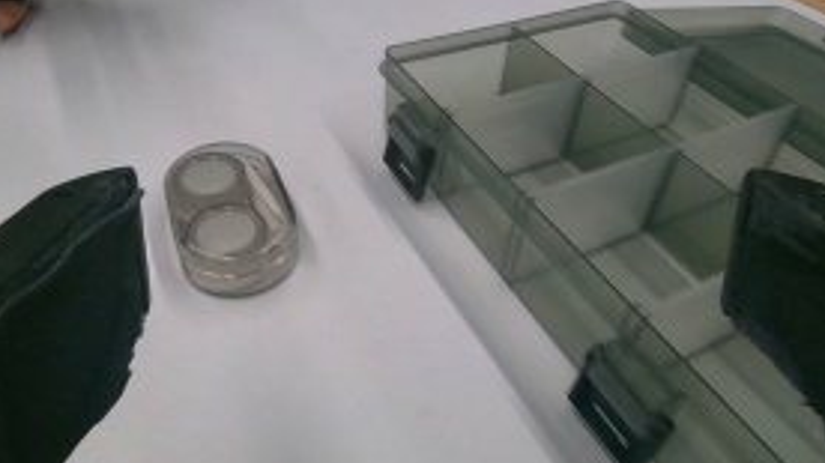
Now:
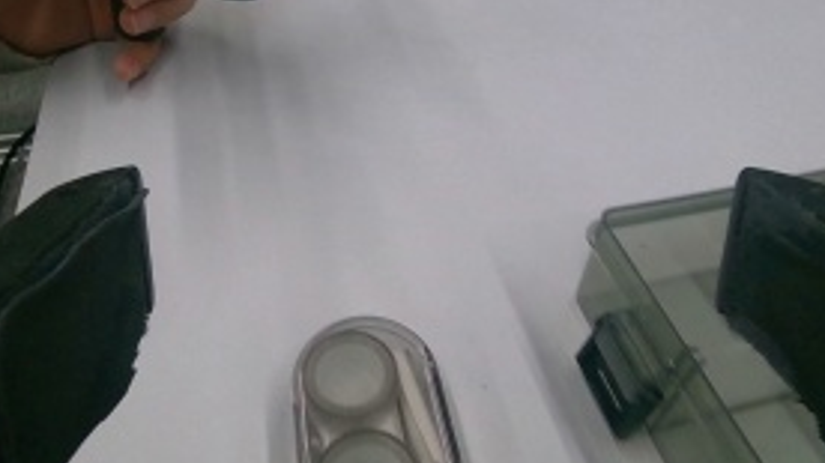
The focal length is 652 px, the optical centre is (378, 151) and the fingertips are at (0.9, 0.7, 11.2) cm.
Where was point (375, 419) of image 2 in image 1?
[229, 197]
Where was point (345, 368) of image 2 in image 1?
[204, 174]
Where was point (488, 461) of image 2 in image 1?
[321, 227]
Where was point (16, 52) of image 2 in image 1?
out of view
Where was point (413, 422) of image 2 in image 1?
[258, 196]
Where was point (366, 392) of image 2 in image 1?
[221, 184]
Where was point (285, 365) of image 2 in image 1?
[156, 183]
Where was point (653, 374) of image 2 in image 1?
[424, 136]
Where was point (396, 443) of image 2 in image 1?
[245, 208]
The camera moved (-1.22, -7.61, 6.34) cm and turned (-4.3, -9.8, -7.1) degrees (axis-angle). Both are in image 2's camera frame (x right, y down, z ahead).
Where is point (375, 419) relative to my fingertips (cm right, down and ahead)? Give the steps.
Match in image 1: (229, 197)
Lens distortion: small
With the camera's turn undone = (229, 197) rotated by (4.3, 9.8, 7.1) degrees = (342, 136)
Disparity in y = 136 − 419 = -283 px
Pixels from centre = 136 − 151 = -15 px
Depth = (focal length × move down − pixels from centre × move ahead) / disparity = (652 × (-7.61) − (-15) × 6.34) / (-283) = (-4961.72 − (-95.1)) / (-283) = -4866.62 / (-283) = 17.2 cm
Right of the camera = (x − centre x) × depth / focal length = (375 − 378) × 17.2 / 652 = -0.1 cm
Down from the camera = (y − centre y) × depth / focal length = (419 − 151) × 17.2 / 652 = 7.1 cm
From the fingertips = (right, down, depth) − fingertips = (-0.1, 7.1, 17.2) − (0.9, 0.7, 11.2) = (-1.0, 6.4, 6.0) cm
Between the fingers? no
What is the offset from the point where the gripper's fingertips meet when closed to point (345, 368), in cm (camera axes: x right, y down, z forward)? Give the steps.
Match in image 1: (204, 174)
Lens distortion: small
With the camera's turn undone = (204, 174) rotated by (4.3, 9.8, 7.1) degrees = (320, 111)
Disparity in y = 111 − 368 = -257 px
Pixels from centre = 111 − 151 = -40 px
Depth = (focal length × move down − pixels from centre × move ahead) / disparity = (652 × (-7.61) − (-40) × 6.34) / (-257) = (-4961.72 − (-253.6)) / (-257) = -4708.12 / (-257) = 18.3 cm
Right of the camera = (x − centre x) × depth / focal length = (345 − 378) × 18.3 / 652 = -0.9 cm
Down from the camera = (y − centre y) × depth / focal length = (368 − 151) × 18.3 / 652 = 6.1 cm
From the fingertips = (right, down, depth) − fingertips = (-0.9, 6.1, 18.3) − (0.9, 0.7, 11.2) = (-1.8, 5.4, 7.1) cm
Between the fingers? no
